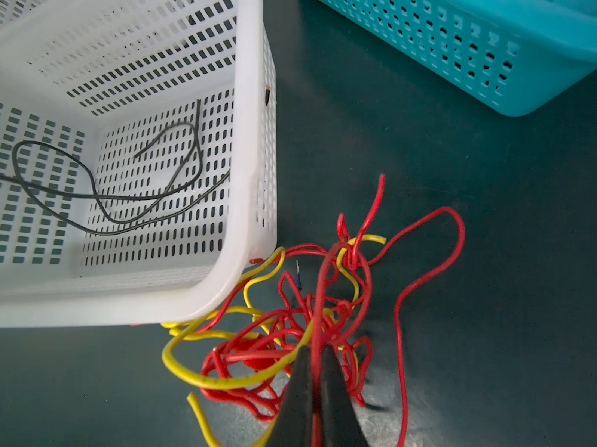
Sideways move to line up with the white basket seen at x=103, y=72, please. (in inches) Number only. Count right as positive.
-9.4

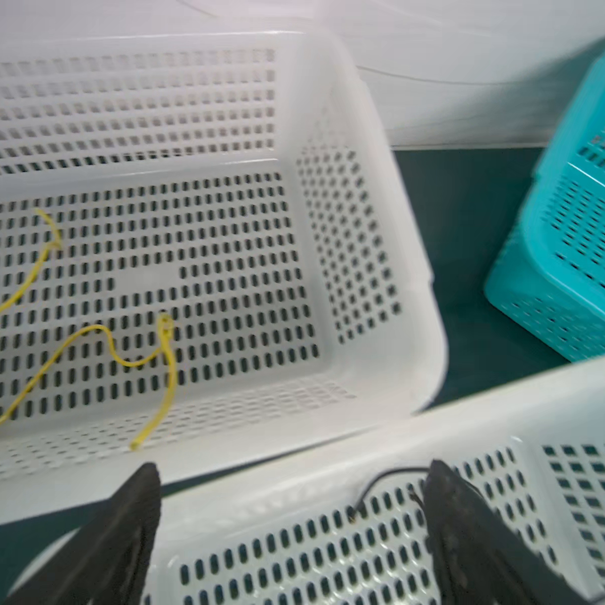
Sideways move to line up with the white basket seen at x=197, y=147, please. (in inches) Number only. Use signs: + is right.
-3.2

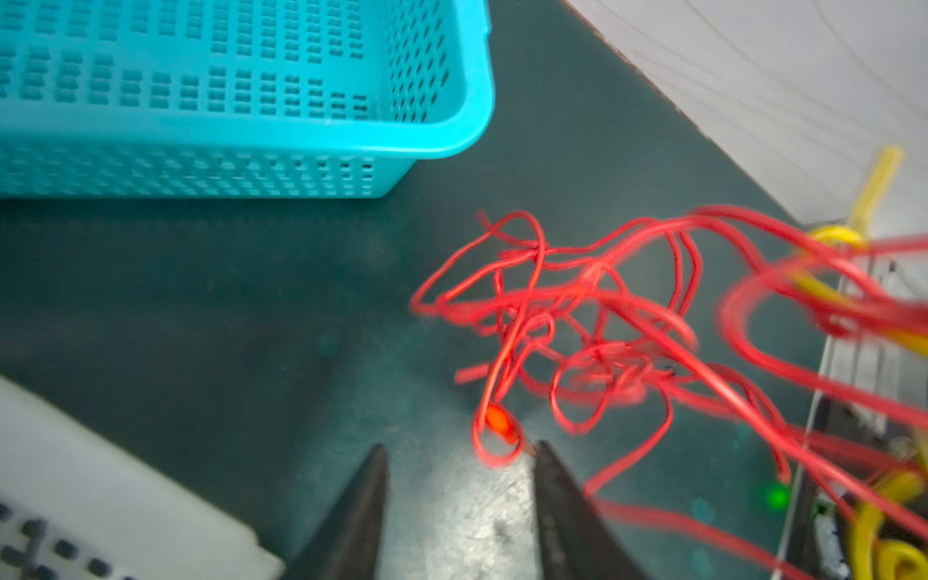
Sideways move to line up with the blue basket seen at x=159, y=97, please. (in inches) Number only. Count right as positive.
-7.5

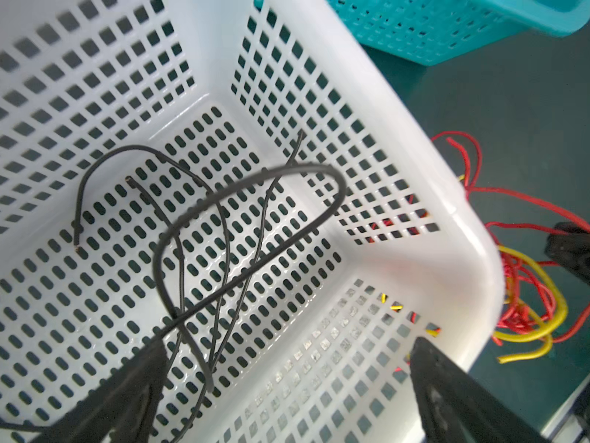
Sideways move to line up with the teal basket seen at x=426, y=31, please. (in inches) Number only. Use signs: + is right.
4.5

